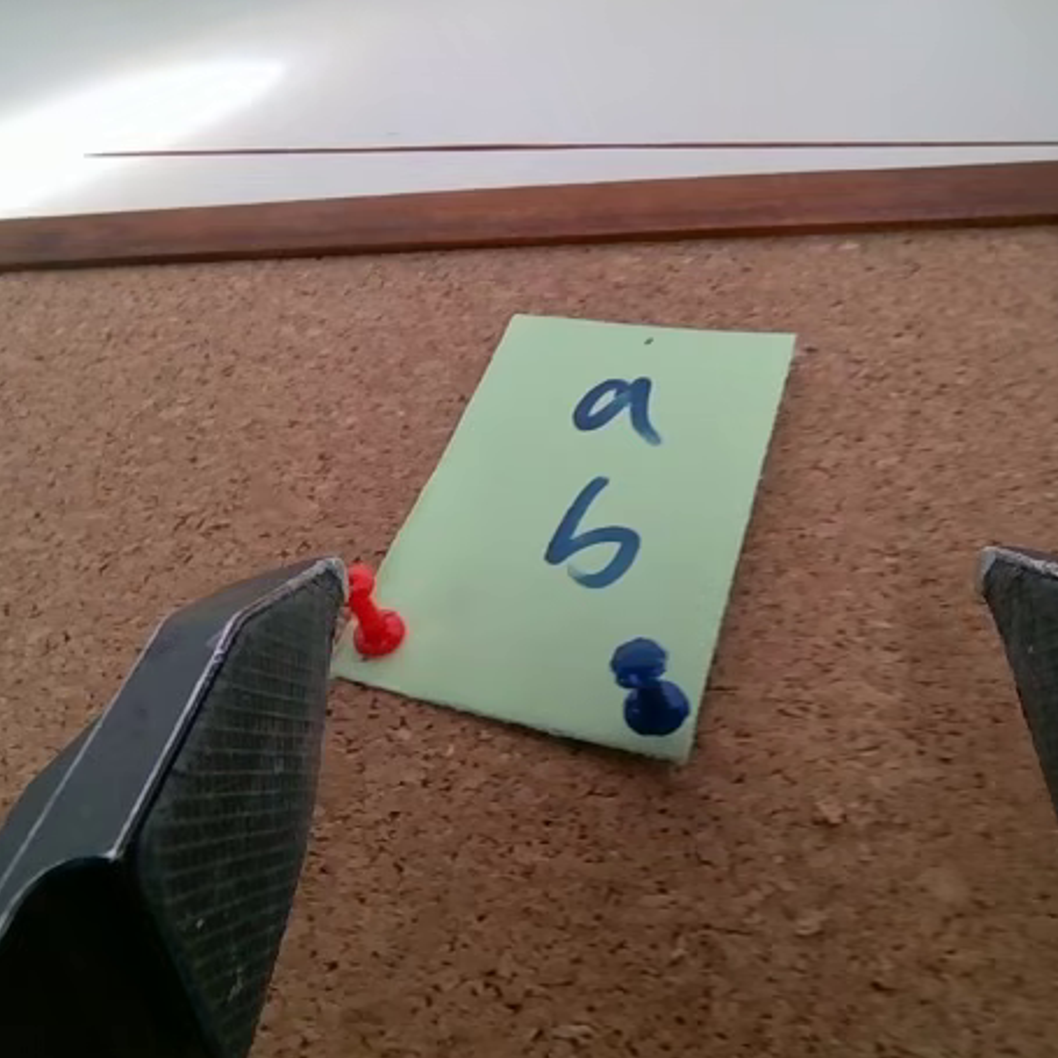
Suppose a toss meant for the green note hit the red pushpin near [368, 619] instead. Did it go wide to the left or right of the target, as seen by the camera? -> Left
In a frame centered on the red pushpin near [368, 619] with image x pointing right, is the x coordinate of the blue pushpin near [652, 689] negative or positive? -> Positive
